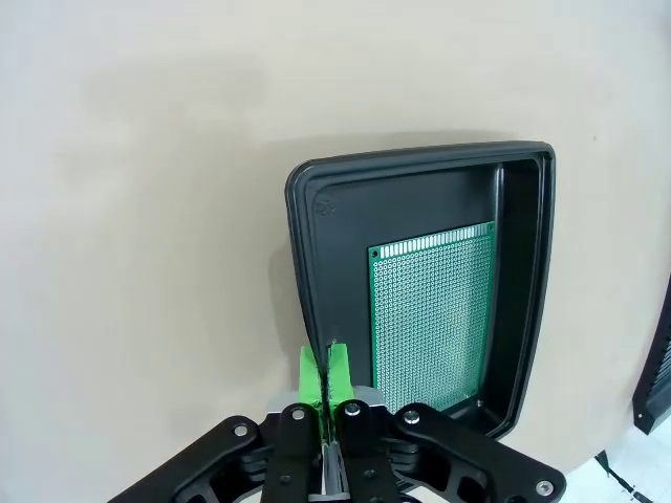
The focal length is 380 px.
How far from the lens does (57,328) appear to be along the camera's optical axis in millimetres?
145

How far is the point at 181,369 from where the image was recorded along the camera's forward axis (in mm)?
170

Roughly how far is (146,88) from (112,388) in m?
0.14

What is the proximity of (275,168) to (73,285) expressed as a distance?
0.348ft

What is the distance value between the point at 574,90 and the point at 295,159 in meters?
0.18

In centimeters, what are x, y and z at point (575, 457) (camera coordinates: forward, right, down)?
(32.6, 27.3, 22.8)

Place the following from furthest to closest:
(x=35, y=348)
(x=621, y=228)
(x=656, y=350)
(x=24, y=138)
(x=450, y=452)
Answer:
(x=656, y=350), (x=621, y=228), (x=35, y=348), (x=24, y=138), (x=450, y=452)

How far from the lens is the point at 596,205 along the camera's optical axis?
0.705 feet

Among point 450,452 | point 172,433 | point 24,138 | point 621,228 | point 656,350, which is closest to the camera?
point 450,452

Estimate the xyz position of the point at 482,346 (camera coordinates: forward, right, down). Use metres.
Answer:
(0.198, 0.083, 0.050)

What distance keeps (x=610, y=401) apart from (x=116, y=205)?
0.46 metres

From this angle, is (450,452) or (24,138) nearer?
(450,452)

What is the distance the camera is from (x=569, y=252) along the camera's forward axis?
21.9 centimetres

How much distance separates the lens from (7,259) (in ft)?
0.42

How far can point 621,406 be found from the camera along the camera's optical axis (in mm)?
326

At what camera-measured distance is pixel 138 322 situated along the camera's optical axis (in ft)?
0.52

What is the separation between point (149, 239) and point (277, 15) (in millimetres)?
108

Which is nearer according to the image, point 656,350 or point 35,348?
point 35,348

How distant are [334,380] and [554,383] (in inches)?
8.97

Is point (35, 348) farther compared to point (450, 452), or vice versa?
point (35, 348)

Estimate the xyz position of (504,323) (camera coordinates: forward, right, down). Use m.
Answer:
(0.191, 0.093, 0.037)

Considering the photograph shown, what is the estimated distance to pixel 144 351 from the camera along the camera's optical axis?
0.16 meters

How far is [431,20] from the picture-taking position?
15.1 centimetres
